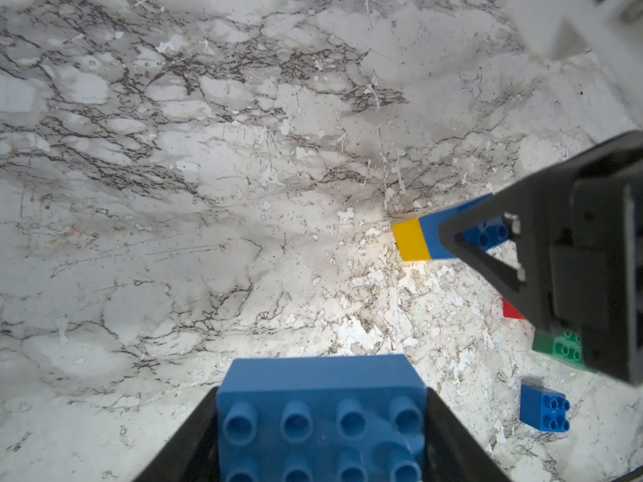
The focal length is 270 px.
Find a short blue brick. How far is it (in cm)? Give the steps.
Pixel: (319, 419)
Edge pixels: (218, 423), (424, 417)
Span in the image = √((424 − 218)² + (423 − 417)²) = 206 px
Actual span ≈ 5.0 cm
Distance = focal length × actual span / span in the image = 270 × 5.0 / 206 = 6.6 cm
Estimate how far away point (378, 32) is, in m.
0.262
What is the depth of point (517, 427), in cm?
25.8
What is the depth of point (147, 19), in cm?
20.4
